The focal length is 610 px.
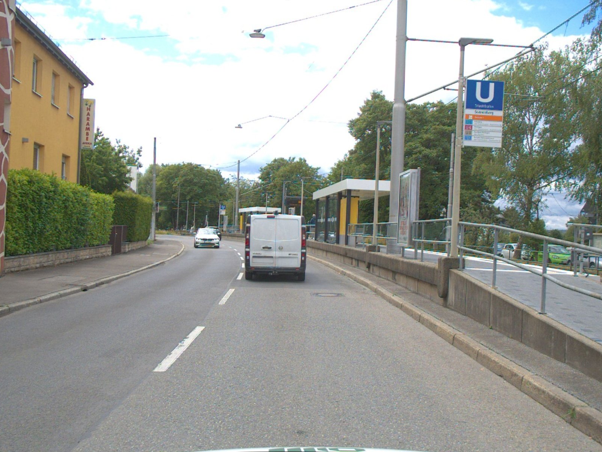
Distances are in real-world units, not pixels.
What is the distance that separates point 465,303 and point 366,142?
173ft

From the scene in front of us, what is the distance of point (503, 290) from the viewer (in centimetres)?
901

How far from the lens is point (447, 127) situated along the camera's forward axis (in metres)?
60.6

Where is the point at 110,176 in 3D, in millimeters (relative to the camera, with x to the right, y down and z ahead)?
(-12188, -2994, 38568)

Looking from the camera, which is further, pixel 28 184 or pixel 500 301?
pixel 28 184

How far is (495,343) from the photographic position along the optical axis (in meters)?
7.69

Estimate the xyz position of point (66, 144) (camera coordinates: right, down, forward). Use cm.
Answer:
(-1115, -366, 2851)

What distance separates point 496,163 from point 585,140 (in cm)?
1465

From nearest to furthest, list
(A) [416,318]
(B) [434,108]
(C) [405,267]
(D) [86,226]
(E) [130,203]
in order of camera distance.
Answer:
1. (A) [416,318]
2. (C) [405,267]
3. (D) [86,226]
4. (E) [130,203]
5. (B) [434,108]

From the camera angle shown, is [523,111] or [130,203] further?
[523,111]

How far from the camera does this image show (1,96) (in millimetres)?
14422

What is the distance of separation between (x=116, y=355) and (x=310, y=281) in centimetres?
1143

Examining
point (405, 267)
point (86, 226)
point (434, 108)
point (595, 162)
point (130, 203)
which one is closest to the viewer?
point (405, 267)

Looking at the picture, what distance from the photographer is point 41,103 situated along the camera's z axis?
24.8 m

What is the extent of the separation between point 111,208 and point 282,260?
479 inches

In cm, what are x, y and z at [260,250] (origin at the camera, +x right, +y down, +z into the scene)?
(-115, 67, 1751)

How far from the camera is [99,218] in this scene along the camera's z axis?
80.4 ft

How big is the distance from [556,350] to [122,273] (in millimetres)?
14869

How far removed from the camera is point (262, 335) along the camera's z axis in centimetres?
878

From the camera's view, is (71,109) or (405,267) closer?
(405,267)

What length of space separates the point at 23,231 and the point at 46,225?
142 cm

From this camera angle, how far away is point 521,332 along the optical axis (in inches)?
312

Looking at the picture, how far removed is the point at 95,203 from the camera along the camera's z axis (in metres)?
23.7
